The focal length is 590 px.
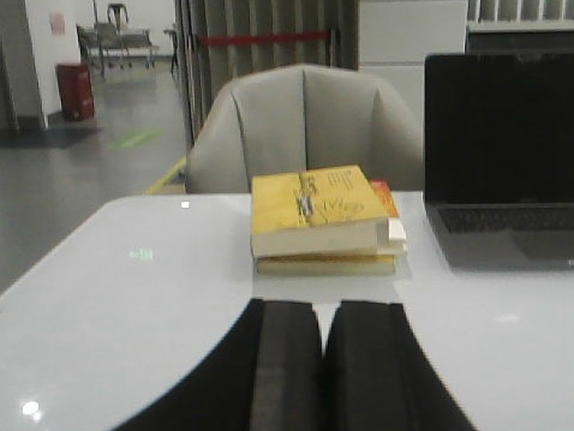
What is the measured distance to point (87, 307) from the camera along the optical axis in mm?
620

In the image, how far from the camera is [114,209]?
91.7 cm

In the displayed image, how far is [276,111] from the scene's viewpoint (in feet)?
4.12

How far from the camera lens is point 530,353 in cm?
48.7

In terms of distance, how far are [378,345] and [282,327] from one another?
0.060ft

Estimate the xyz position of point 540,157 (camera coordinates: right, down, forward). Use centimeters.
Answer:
(36.3, -8.2, 82.3)

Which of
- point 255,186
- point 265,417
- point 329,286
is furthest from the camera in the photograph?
point 255,186

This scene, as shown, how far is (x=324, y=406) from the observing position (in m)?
0.09

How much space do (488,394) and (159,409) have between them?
0.41m

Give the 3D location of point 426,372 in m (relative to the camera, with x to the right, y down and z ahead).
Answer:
(0.022, 0.024, 0.090)

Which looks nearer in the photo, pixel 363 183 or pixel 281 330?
pixel 281 330

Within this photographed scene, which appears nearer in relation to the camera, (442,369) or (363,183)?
(442,369)

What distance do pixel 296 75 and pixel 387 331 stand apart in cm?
122.1

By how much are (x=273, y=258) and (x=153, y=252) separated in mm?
178

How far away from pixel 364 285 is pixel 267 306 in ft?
1.73

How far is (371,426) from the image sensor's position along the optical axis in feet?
0.25

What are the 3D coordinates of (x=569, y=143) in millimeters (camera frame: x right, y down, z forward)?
(402, -102, 817)

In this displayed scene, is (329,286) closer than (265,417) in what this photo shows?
No

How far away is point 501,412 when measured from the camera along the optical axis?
1.370ft

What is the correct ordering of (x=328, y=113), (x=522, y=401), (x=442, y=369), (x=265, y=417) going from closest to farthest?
(x=265, y=417) < (x=522, y=401) < (x=442, y=369) < (x=328, y=113)

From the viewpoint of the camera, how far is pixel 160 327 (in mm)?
572

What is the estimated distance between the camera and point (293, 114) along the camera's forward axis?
1270mm

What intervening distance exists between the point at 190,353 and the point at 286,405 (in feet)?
1.49
